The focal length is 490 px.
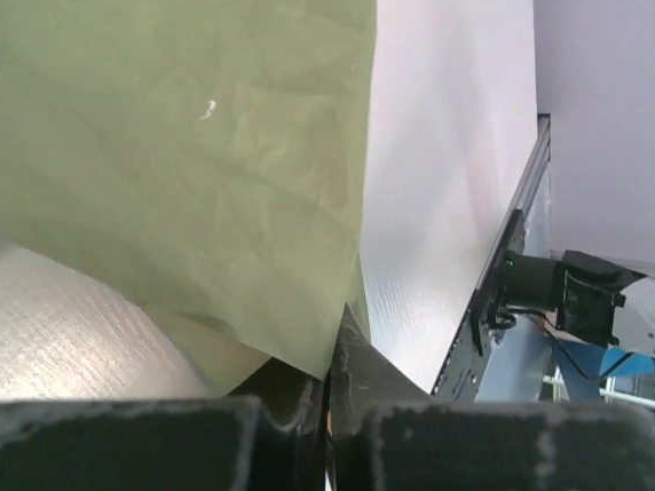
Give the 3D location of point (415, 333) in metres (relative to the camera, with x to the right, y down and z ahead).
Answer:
(0.072, 0.072, 0.401)

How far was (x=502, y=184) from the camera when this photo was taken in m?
0.579

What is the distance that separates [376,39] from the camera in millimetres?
287

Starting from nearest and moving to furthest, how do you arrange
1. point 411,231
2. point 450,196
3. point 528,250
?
point 411,231 < point 450,196 < point 528,250

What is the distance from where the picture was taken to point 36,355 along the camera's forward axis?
0.480 ft

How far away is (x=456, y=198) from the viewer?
449 mm

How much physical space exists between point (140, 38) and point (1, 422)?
0.158 meters

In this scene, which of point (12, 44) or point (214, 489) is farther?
point (12, 44)

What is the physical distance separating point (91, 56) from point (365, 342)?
0.122 metres

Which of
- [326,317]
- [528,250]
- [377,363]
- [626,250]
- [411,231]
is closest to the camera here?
[377,363]

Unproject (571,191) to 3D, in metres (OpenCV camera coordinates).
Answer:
(0.418, -0.092, 0.832)

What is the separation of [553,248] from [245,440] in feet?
3.223

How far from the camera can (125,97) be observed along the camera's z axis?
16.1 cm

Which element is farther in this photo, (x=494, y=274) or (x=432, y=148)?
(x=494, y=274)

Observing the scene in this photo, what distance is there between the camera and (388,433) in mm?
32

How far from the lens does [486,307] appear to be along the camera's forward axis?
540 mm

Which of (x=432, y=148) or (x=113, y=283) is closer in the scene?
(x=113, y=283)

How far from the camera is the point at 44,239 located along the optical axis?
148 mm

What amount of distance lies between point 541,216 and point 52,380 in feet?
2.541

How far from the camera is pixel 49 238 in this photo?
0.149 meters

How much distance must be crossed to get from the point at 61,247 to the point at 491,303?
0.488 meters

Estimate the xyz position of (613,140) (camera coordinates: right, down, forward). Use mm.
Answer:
(437, -161, 743)

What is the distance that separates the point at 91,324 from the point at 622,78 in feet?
2.486
